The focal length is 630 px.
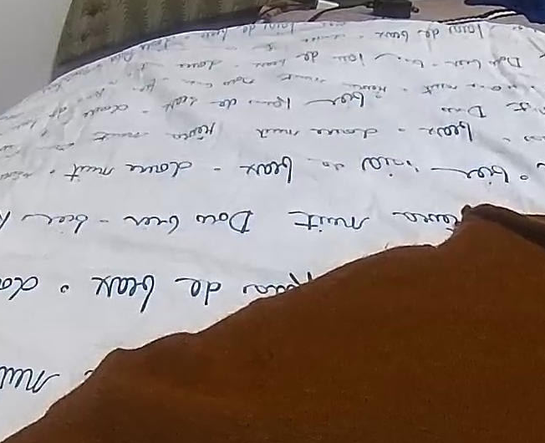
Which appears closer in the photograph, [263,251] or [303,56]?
[263,251]

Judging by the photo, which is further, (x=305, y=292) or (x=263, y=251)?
(x=263, y=251)

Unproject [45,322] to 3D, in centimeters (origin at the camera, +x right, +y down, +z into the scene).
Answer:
(-12.0, 4.7, 31.0)

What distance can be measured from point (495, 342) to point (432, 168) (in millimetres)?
187

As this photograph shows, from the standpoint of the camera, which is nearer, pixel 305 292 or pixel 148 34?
pixel 305 292

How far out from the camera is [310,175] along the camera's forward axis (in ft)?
1.36

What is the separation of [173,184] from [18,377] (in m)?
0.18

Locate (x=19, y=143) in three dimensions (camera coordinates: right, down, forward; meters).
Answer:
(-0.255, -0.087, 0.590)

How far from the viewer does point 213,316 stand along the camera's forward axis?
30.2 centimetres

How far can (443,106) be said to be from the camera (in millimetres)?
518

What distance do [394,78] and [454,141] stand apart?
16.7 cm

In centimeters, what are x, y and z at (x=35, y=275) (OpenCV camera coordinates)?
(-13.8, 2.5, 34.4)

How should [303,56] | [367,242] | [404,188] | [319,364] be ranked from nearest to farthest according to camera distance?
[319,364] < [367,242] < [404,188] < [303,56]

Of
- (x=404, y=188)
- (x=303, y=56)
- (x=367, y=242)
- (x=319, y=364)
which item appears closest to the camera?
(x=319, y=364)

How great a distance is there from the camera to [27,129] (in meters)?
0.63

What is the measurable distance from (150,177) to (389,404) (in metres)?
0.26

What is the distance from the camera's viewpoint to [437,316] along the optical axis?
0.27m

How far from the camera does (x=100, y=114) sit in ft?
1.86

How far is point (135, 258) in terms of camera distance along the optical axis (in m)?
0.35

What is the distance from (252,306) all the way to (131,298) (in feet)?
0.22

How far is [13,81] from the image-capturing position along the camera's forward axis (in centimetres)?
117.4

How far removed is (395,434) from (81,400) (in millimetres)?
128

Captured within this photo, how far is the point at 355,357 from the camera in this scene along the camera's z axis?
0.838 ft
